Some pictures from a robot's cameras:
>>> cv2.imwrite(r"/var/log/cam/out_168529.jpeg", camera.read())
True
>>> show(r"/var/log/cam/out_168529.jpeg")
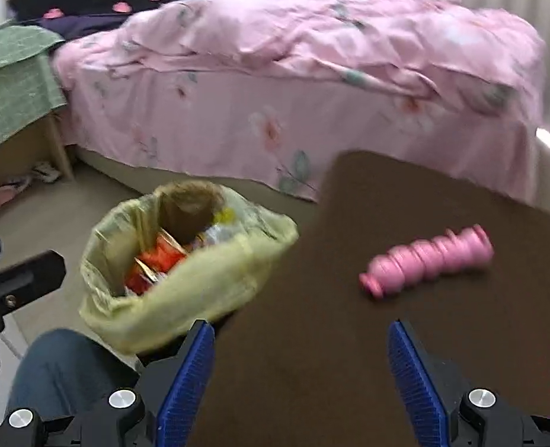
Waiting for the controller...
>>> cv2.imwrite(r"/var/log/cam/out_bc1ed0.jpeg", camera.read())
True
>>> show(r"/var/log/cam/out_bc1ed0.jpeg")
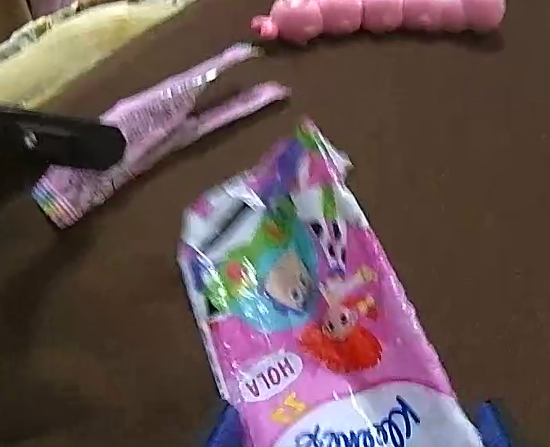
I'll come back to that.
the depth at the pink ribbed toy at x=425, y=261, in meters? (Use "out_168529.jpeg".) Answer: approximately 0.319 metres
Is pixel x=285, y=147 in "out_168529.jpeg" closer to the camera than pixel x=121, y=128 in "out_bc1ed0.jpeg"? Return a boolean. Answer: false
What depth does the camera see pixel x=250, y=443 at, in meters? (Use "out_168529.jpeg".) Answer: approximately 0.212 metres
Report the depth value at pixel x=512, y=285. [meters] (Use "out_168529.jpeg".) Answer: approximately 0.316 metres
